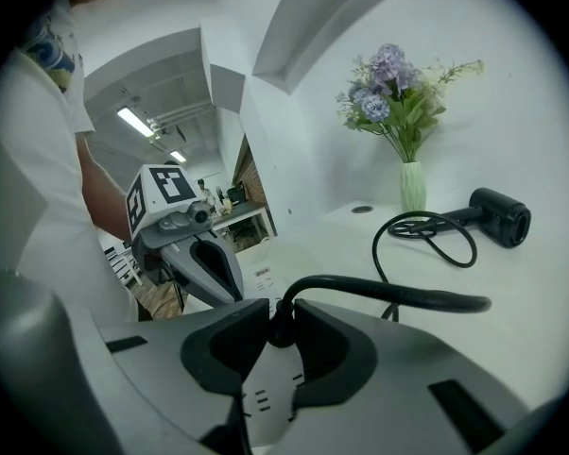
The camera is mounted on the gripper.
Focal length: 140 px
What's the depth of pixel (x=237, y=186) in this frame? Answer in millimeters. 3441 mm
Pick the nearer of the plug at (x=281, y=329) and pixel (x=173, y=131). the plug at (x=281, y=329)
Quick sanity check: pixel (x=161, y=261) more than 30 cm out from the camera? nope
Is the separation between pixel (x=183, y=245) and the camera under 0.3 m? yep
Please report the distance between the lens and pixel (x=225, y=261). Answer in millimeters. 175 mm
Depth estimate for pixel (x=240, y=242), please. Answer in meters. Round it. 2.85 m
